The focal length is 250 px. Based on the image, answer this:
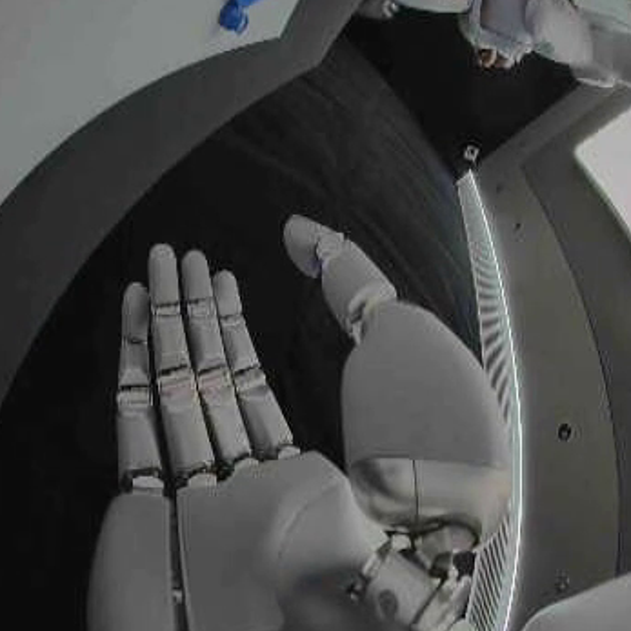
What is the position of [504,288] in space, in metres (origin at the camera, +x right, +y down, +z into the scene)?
(1.331, -0.148, 1.414)

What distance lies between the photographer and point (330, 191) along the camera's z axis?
35.85 inches

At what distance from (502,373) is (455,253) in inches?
29.61

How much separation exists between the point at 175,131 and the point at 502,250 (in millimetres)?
2097

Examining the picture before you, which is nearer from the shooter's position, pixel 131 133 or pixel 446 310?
pixel 131 133

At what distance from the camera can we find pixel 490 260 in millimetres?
1629

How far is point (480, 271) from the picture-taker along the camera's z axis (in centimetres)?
167.9

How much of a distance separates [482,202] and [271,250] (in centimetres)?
227.3

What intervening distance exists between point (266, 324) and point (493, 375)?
1.383m

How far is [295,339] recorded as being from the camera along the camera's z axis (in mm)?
624

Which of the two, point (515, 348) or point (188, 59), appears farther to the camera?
point (515, 348)

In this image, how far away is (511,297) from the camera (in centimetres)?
133.5

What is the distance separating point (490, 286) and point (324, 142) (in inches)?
56.56

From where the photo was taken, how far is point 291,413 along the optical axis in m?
0.556

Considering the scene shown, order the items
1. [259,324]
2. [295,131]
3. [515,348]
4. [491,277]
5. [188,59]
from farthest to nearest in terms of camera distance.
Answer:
[491,277], [515,348], [295,131], [259,324], [188,59]

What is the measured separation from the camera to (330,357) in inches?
26.47

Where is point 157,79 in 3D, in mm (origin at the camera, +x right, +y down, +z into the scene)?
(-119, -147, 127)

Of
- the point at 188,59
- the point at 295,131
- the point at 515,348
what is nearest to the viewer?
the point at 188,59

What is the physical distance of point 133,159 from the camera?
168 millimetres

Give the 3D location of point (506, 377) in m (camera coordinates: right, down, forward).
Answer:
(1.118, 0.289, 1.157)

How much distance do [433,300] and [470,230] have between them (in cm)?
131.4

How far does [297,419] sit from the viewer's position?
22.04 inches
